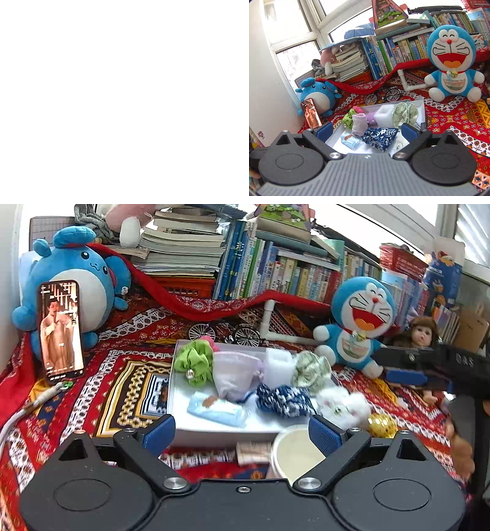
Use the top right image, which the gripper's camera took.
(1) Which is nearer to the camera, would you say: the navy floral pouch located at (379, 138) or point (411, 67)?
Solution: navy floral pouch located at (379, 138)
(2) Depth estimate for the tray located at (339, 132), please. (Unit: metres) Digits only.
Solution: 0.396
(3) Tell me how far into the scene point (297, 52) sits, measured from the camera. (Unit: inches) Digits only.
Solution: 24.5
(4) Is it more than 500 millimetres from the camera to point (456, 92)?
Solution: No
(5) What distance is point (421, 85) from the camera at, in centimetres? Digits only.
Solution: 45.5
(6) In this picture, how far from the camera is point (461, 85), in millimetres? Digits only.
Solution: 258
